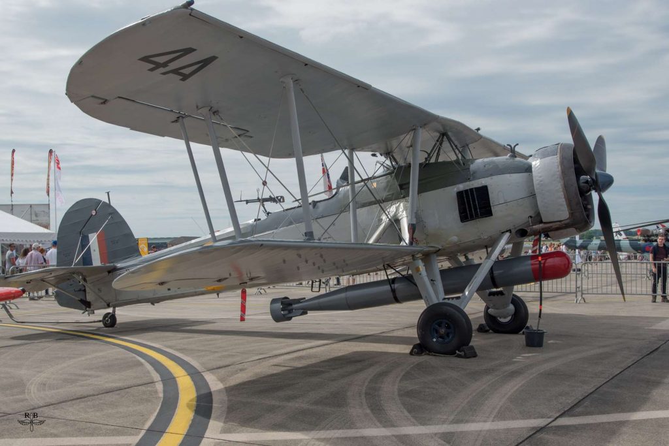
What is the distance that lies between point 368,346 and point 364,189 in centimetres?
234

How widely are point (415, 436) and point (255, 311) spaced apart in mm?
10971

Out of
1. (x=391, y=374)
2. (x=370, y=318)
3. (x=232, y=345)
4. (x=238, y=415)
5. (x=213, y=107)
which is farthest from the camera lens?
(x=370, y=318)

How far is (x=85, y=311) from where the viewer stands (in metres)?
10.8

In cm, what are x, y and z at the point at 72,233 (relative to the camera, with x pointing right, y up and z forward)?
(-561, -22, 1145)

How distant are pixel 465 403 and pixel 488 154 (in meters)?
6.41

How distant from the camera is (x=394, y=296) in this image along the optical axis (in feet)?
24.7

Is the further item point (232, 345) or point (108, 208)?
point (108, 208)

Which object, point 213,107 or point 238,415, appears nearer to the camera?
point 238,415

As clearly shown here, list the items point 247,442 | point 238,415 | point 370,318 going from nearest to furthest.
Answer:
point 247,442
point 238,415
point 370,318

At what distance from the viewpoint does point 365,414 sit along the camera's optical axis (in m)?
4.18

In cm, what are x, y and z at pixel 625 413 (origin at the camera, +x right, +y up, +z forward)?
(218, -143, 400)

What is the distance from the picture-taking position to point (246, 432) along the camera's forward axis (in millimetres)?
3791

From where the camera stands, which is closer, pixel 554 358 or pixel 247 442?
pixel 247 442

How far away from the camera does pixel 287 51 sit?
5543mm

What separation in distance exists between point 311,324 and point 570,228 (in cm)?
560

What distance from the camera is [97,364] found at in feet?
22.5

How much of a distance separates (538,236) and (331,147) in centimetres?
351

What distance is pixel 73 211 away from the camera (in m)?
11.6

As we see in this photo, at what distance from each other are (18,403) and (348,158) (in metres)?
4.95

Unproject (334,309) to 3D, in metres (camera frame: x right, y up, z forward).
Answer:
(0.00, -1.26, 7.83)

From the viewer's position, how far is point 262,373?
5.94m

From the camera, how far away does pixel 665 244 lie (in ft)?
49.0
